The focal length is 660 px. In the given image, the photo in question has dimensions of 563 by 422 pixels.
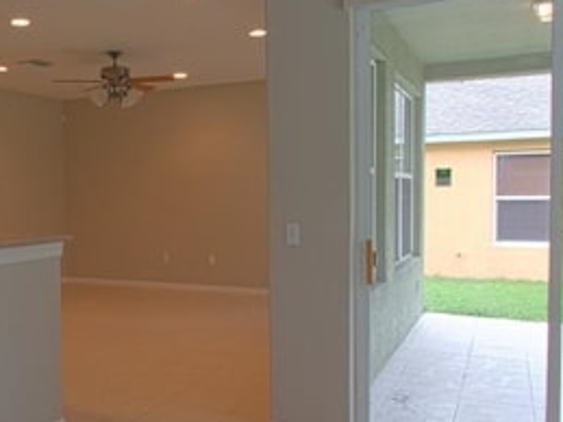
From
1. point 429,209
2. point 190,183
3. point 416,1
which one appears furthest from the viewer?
point 190,183

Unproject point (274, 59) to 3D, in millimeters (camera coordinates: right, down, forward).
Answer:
(-60, -811, 3624)

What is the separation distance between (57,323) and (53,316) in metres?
0.06

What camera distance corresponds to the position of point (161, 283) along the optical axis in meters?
9.27

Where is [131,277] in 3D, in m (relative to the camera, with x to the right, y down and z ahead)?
(-2.23, 0.97, 9.42)

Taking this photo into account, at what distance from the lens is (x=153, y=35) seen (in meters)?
6.15

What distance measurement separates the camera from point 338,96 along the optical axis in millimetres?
3529

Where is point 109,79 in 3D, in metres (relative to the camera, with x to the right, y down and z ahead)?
(-1.69, -1.28, 6.26)

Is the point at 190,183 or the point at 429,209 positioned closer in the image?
the point at 429,209

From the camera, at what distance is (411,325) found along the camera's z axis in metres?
4.24

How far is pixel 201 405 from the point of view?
13.8 feet

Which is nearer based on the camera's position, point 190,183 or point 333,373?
point 333,373

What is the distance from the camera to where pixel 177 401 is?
14.1ft

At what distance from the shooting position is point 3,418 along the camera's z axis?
10.3 ft

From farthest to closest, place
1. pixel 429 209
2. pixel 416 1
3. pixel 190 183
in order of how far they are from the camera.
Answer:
pixel 190 183 → pixel 429 209 → pixel 416 1

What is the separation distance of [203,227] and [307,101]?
5624mm

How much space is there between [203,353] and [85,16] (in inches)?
119

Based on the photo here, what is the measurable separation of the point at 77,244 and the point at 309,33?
7134mm

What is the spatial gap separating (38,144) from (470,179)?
698 cm

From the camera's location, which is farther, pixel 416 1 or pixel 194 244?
pixel 194 244

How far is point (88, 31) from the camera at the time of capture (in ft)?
19.2

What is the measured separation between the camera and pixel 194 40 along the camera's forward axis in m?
6.43

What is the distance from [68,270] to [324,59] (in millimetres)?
7284
